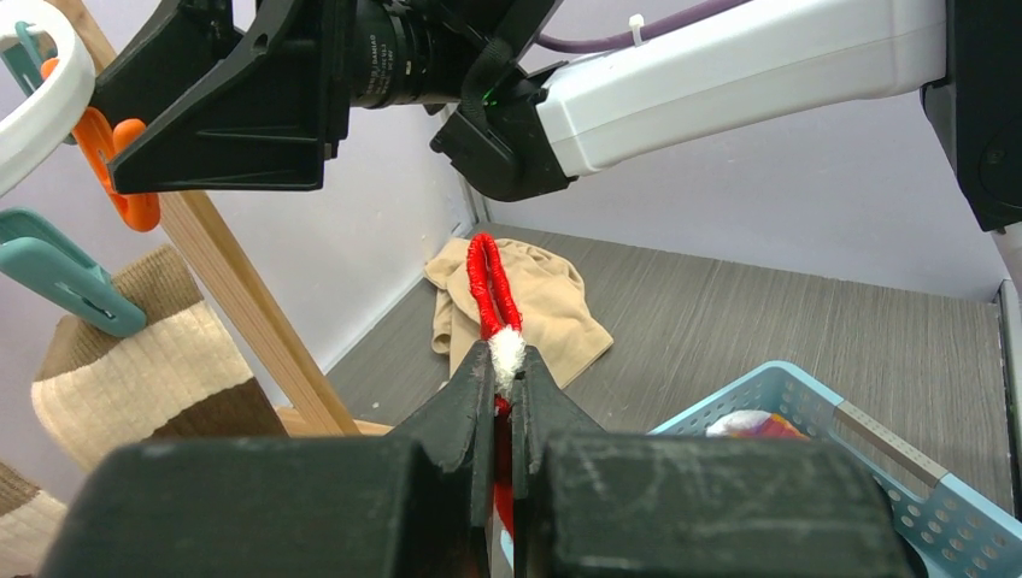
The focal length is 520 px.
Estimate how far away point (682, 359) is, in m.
0.59
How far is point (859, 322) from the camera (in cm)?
58.4
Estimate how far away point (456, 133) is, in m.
0.30
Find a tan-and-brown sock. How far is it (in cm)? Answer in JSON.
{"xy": [160, 384], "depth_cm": 22.9}
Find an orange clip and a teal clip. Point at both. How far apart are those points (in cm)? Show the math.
Orange clip: at (100, 139), depth ≈ 23.6 cm
Teal clip: at (43, 261), depth ≈ 18.0 cm
Gap across the image ≈ 6.5 cm
Depth gap = 23.6 - 18.0 = 5.6 cm
Total distance = √(gap across the image² + depth gap²) = √(6.5² + 5.6²) = 8.6 cm
